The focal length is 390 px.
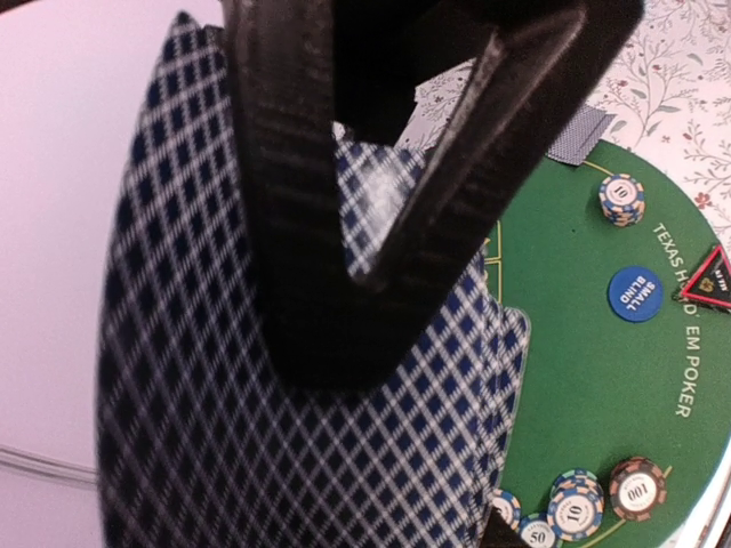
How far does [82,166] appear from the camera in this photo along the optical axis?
44.1 centimetres

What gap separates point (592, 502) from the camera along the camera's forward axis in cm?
20.2

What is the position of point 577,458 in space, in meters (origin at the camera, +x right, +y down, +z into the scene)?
(0.162, 0.142, 0.239)

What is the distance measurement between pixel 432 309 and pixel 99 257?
23.36 inches

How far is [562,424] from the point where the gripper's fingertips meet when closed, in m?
0.235

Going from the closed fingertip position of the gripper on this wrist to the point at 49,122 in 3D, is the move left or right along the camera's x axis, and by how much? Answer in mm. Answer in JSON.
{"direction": "left", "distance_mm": 432}

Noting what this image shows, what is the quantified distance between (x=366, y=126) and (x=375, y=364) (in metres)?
0.081

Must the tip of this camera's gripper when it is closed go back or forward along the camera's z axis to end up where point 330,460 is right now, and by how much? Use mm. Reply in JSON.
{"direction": "back", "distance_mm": 44}

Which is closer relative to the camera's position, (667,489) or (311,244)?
(311,244)

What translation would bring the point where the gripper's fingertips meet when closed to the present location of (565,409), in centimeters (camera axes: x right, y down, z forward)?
(15.7, 5.7, 16.7)

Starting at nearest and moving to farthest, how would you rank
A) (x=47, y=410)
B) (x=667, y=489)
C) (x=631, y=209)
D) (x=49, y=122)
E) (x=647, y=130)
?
(x=667, y=489), (x=631, y=209), (x=647, y=130), (x=49, y=122), (x=47, y=410)

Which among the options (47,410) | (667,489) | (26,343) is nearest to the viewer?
(667,489)

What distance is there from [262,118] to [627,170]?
388 millimetres

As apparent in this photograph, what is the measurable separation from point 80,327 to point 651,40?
89.7 centimetres

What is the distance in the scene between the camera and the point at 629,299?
0.865 ft

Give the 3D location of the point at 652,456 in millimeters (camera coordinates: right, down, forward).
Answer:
(211, 136, 206)

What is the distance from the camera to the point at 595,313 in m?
0.279

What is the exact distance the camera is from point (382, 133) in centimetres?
11.4

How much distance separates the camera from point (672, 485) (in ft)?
0.614

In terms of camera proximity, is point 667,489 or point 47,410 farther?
point 47,410

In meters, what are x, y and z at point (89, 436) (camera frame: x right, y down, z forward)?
(-0.463, 0.284, 0.507)

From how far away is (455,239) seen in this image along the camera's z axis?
0.162ft

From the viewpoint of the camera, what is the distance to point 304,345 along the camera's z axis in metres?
0.047

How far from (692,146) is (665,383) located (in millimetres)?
235

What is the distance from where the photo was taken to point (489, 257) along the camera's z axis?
14.02 inches

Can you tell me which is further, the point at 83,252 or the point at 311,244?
the point at 83,252

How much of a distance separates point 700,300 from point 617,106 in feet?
0.779
